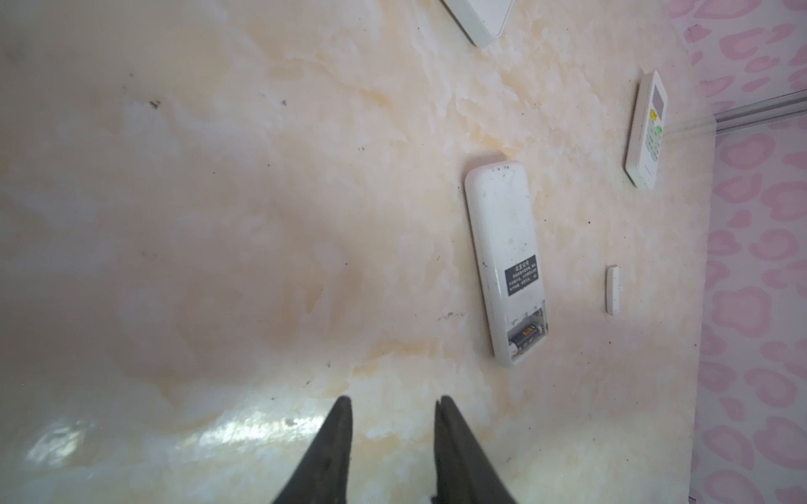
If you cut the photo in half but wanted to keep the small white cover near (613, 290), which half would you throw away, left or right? left
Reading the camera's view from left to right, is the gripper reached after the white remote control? no
